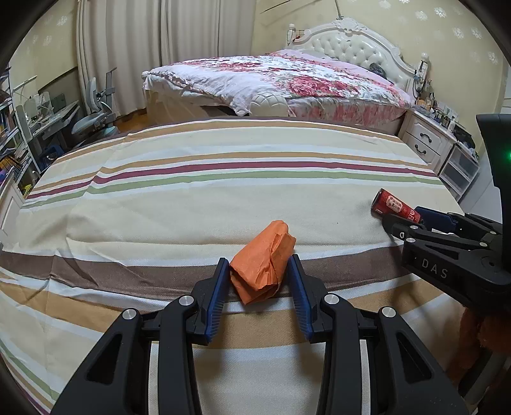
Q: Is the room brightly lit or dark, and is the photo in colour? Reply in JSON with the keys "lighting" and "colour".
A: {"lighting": "bright", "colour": true}
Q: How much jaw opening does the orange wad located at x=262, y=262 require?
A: It measures about 3.2 cm.
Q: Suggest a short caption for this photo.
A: Gripper facing a striped bed
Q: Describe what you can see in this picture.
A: A black gripper points at a crumpled orange item on a striped bedspread, while a second black device beside a red cylinder is at the right and another bed with a floral cover stands in the background.
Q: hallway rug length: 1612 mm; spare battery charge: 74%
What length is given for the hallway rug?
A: The hallway rug's length is given as 1612 mm.
